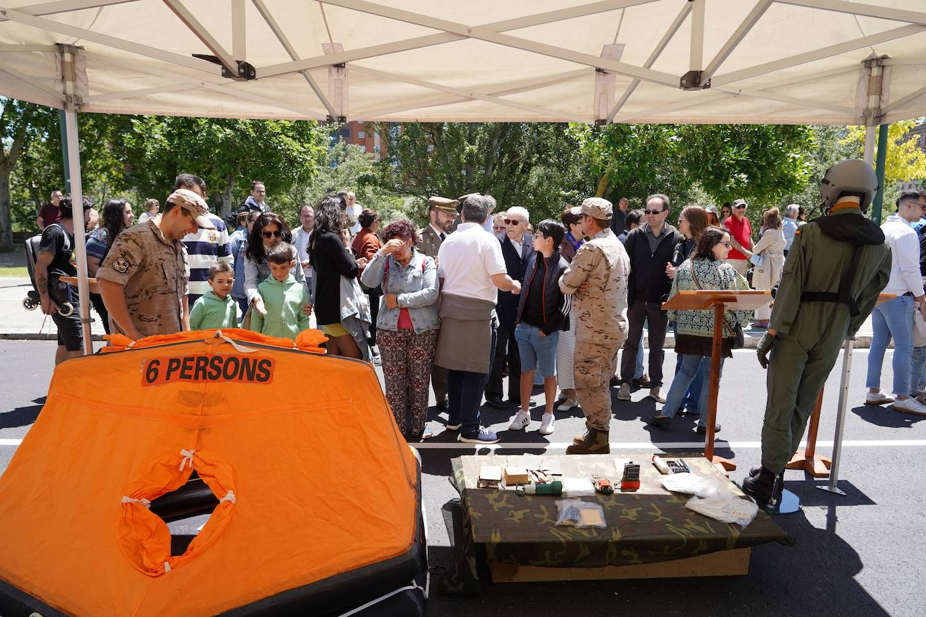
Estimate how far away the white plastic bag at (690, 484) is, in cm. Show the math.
Edges: (660, 479), (719, 489)
Physical size ≈ 36.1 cm
Size in the image = sqrt((719 - 660)^2 + (489 - 479)^2) = 60 px
Focal length ≈ 610 px
Depth = focal length * physical size / size in the image = 610 * 36.1 / 60 = 367.0 cm
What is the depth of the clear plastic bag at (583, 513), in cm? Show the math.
Edges: (556, 520), (606, 522)
Physical size ≈ 27.4 cm
Size in the image = sqrt((606 - 556)^2 + (522 - 520)^2) = 50 px
Depth = focal length * physical size / size in the image = 610 * 27.4 / 50 = 334.3 cm
